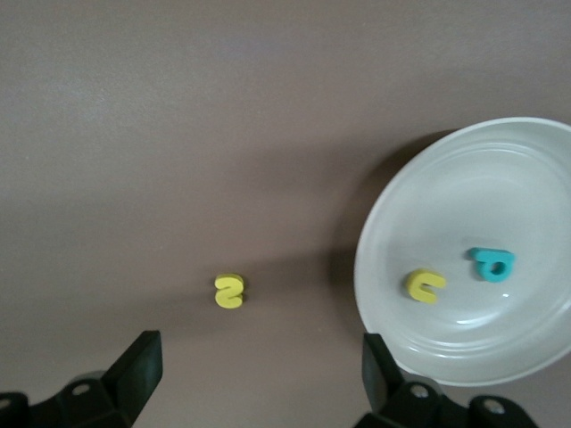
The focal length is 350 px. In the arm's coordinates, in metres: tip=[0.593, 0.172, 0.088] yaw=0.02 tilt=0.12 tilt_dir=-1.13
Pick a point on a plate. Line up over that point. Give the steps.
Plate: pixel (488, 186)
Where the gripper would land: (265, 269)
Gap right in the image ~ 0.159 m
Gap up in the image ~ 0.058 m
Image right, in the arm's axes = (cos(yaw), sin(yaw)) = (cos(0.02), sin(0.02)) = (1.000, 0.020)
Image up, in the arm's axes = (-sin(yaw), cos(yaw)) = (-0.020, 1.000)
Move = gap right * image right + gap up * image up = 0.159 * (1.000, 0.020) + 0.058 * (-0.020, 1.000) = (0.158, 0.061) m
Target = tip + move = (0.593, 0.172) + (0.158, 0.061) = (0.751, 0.233) m
Length of the move = sqrt(0.158**2 + 0.061**2) = 0.169 m
Lined up to begin with (within 0.02 m)? 0.169 >= 0.02, so no
